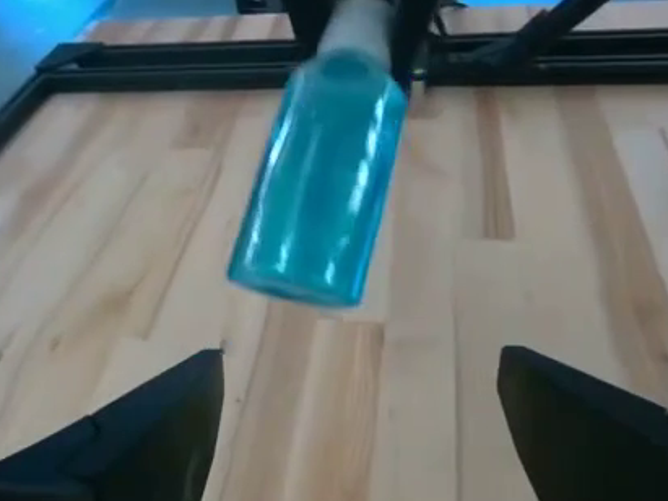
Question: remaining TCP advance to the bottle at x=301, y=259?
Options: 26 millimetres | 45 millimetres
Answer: 26 millimetres

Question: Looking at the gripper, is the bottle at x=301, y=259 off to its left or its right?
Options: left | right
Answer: left

